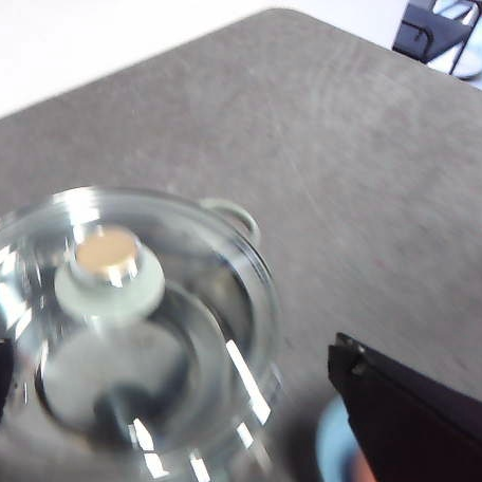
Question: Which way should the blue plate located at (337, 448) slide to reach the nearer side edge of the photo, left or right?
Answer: right

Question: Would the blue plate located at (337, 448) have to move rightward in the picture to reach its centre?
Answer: no

